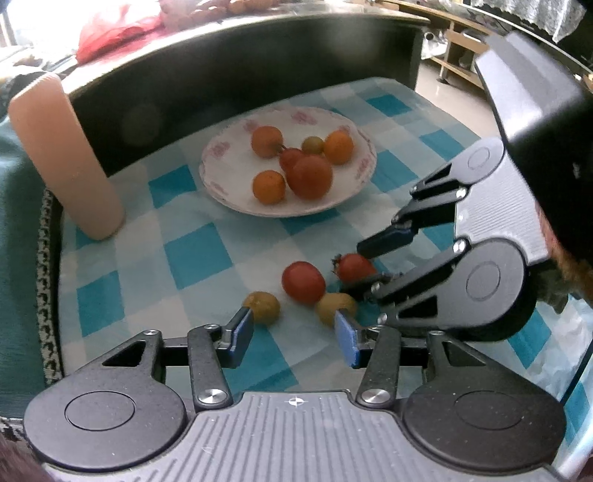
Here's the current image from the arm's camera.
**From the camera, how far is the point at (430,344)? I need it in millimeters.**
The point at (430,344) sits about 86 millimeters away.

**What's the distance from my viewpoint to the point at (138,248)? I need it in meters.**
That's 0.250 meters.

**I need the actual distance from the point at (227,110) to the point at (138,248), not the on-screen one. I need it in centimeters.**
It's about 22.3 centimeters.

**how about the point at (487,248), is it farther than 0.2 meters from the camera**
No

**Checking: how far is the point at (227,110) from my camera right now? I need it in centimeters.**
34.2 centimeters from the camera.

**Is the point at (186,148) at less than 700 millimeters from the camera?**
Yes

